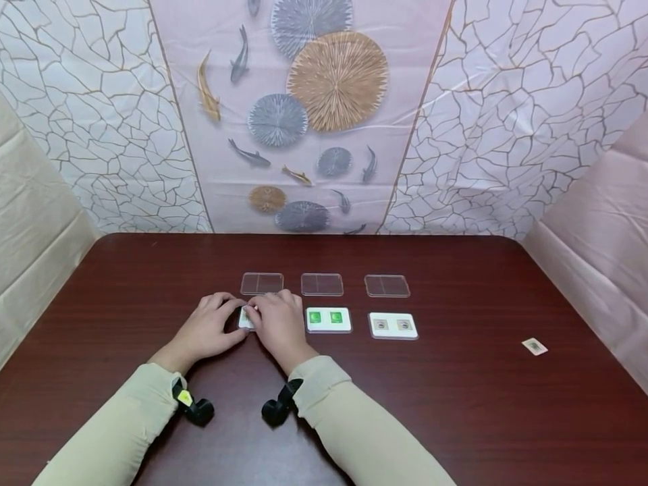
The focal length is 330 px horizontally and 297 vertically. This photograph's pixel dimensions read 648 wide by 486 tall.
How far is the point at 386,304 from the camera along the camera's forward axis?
0.632 meters

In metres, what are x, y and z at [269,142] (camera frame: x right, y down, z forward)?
(-0.096, -0.197, 0.568)

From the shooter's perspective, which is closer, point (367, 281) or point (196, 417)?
point (196, 417)

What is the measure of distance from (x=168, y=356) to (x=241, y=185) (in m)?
0.368

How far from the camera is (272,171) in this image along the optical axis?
0.614 metres

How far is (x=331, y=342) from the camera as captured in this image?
570 mm

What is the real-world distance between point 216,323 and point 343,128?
0.419 m

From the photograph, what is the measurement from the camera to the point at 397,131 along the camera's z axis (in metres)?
0.570

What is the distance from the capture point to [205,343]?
48.7 centimetres

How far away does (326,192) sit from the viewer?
66.0 centimetres

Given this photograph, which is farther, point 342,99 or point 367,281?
point 367,281

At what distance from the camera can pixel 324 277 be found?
68.1 centimetres

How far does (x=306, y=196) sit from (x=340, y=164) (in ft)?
0.338

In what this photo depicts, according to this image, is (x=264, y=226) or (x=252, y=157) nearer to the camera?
(x=252, y=157)

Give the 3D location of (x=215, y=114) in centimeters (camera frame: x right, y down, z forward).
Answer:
(-17.9, -23.5, 52.2)

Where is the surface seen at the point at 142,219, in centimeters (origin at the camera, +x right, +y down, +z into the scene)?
(-42.0, -5.9, 71.9)

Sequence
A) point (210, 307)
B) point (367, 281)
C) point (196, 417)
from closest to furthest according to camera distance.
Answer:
1. point (196, 417)
2. point (210, 307)
3. point (367, 281)

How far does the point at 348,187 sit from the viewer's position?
65.3 cm

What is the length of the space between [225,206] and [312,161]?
22.7 centimetres

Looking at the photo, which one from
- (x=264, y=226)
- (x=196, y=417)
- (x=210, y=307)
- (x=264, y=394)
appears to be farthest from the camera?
(x=264, y=226)

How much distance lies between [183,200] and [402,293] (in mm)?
501

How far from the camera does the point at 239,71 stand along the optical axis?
472mm

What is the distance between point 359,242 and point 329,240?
0.071 m
